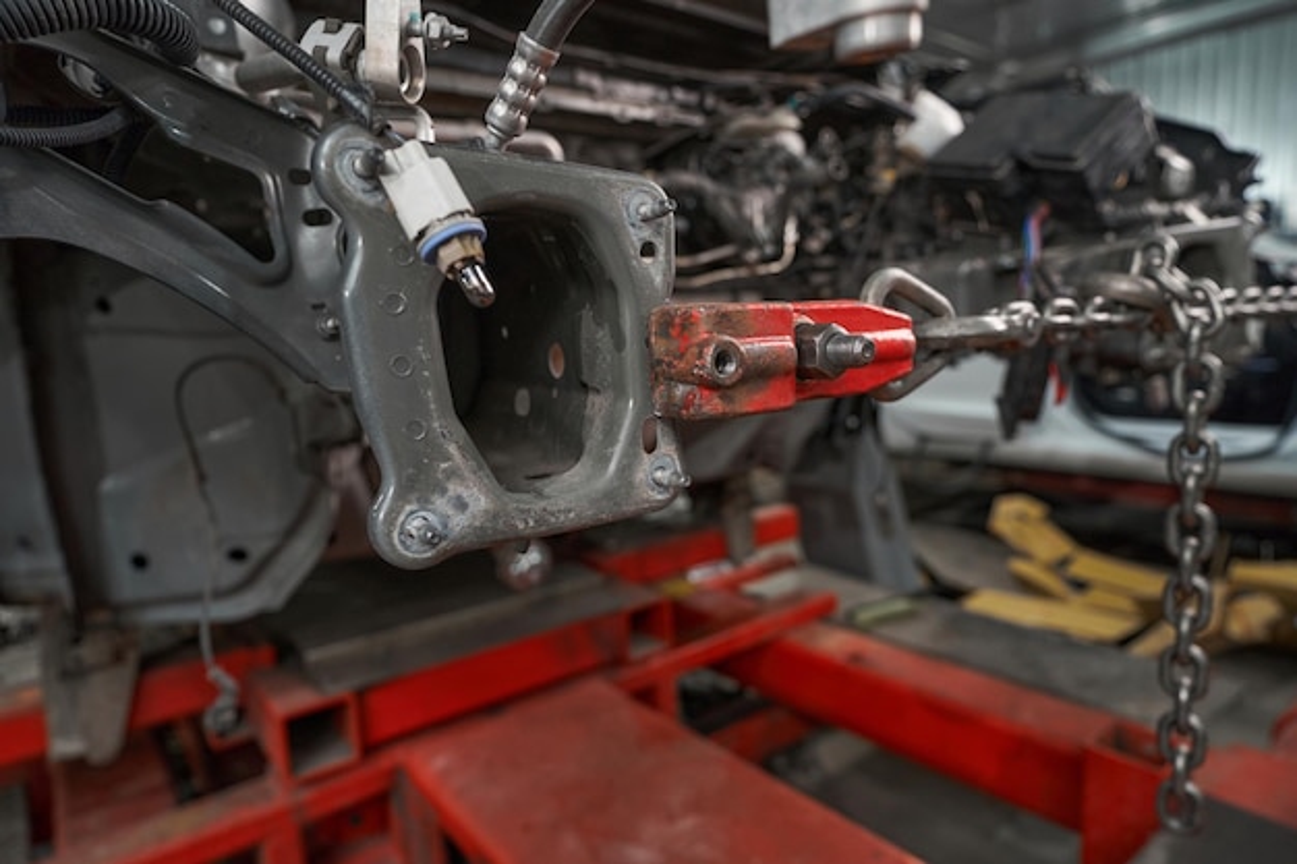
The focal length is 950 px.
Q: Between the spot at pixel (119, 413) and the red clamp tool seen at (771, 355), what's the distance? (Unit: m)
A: 0.720 m
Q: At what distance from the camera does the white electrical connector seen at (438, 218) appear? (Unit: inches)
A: 16.8 in
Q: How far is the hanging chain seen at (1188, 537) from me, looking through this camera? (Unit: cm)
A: 68.2 cm
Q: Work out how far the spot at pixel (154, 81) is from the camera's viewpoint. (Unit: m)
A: 0.492 m
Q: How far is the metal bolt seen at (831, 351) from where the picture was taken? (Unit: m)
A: 0.483 m
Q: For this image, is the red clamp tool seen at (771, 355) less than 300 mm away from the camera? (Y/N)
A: N
